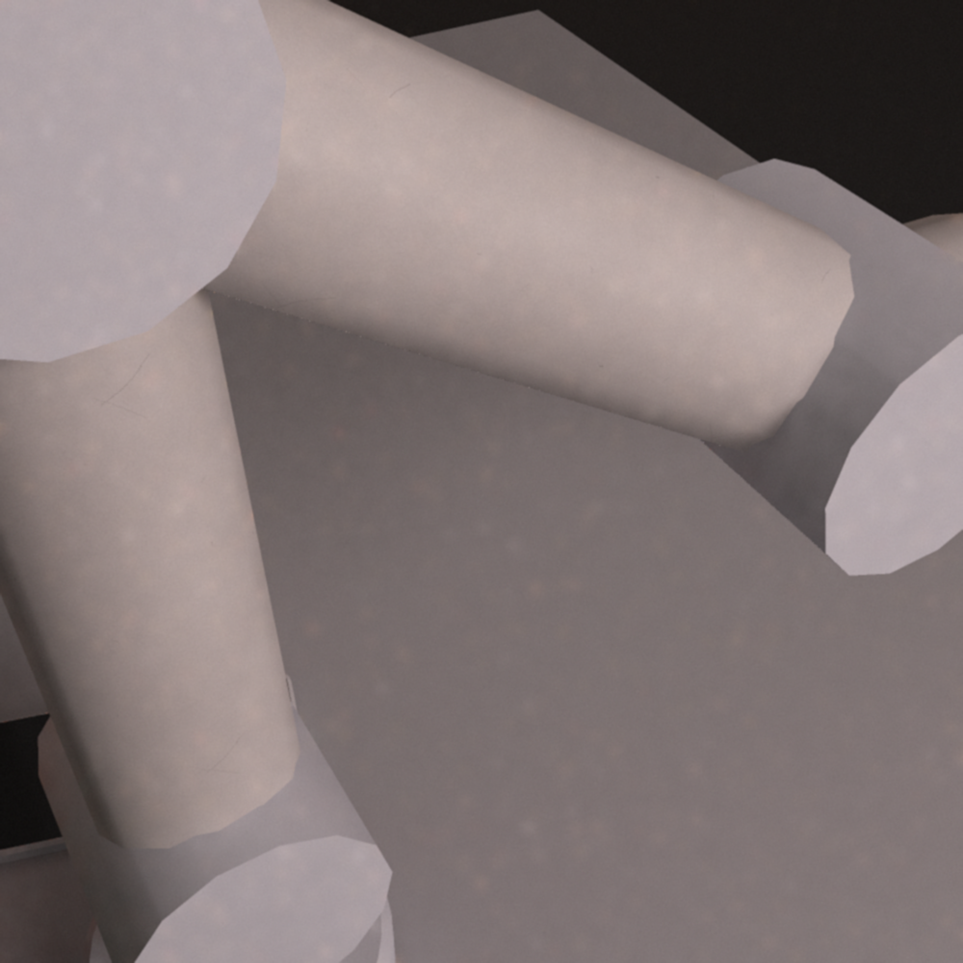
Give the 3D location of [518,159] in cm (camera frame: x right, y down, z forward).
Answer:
(0.8, -7.1, 28.3)

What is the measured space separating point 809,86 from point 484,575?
2.083m

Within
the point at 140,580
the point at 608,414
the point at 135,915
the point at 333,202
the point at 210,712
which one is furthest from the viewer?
the point at 608,414

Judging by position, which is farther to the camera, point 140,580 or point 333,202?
point 140,580

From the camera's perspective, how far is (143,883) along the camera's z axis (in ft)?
1.250

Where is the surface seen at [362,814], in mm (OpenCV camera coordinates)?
(-52, 145, 566)

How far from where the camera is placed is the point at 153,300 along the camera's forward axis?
9.82 inches

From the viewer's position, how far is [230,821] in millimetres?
385

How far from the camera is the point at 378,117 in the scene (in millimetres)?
264

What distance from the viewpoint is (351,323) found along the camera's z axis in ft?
0.959

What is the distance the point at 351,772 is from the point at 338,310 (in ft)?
1.121

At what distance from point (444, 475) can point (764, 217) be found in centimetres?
41.2

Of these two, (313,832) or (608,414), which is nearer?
(313,832)

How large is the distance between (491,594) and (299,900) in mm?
277

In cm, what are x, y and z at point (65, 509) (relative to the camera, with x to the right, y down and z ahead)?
(-9.3, 0.6, 29.0)

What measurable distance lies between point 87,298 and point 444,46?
0.992m

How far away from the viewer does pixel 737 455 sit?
1.236 ft

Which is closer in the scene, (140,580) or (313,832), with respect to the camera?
(140,580)

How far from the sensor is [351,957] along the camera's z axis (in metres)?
0.479

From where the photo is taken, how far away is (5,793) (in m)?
0.564

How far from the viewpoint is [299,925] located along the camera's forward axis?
1.349ft

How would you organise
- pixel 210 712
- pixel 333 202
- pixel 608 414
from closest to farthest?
1. pixel 333 202
2. pixel 210 712
3. pixel 608 414

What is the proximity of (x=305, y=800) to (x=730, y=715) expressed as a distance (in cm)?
26.8
